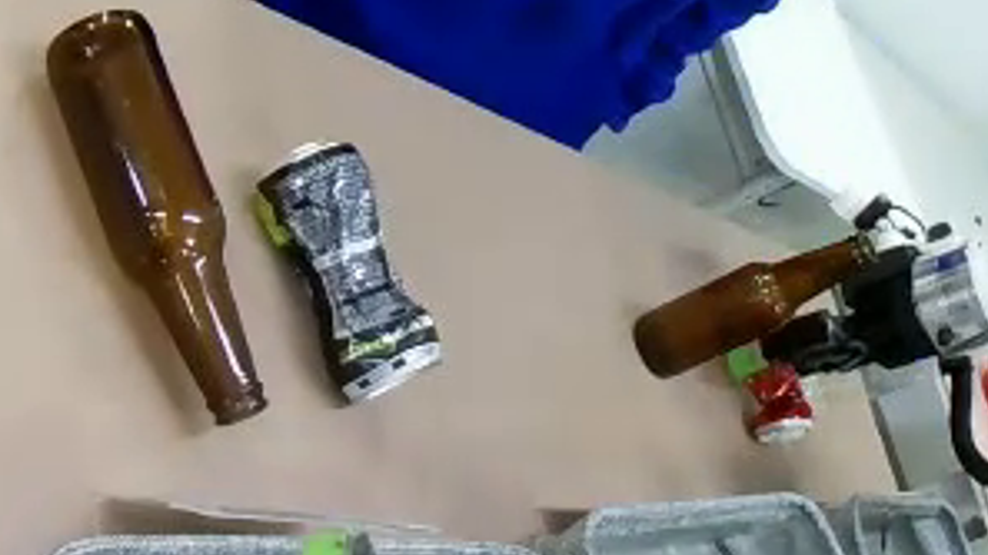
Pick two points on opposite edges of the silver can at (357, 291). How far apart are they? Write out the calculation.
Actual size ≈ 12.6 cm
Endpoints: (296, 155), (398, 382)
Apparent size = √((398 - 296)² + (382 - 155)²) = 249 px
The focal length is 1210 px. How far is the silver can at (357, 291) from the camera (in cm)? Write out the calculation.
Depth = focal length × actual size / apparent size = 1210 × 12.6 / 249 = 61.2 cm
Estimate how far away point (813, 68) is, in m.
1.833
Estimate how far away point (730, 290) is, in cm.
88.4
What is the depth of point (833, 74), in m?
1.933
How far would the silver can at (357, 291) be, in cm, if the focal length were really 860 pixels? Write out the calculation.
Depth = focal length × actual size / apparent size = 860 × 12.6 / 249 = 43.5 cm
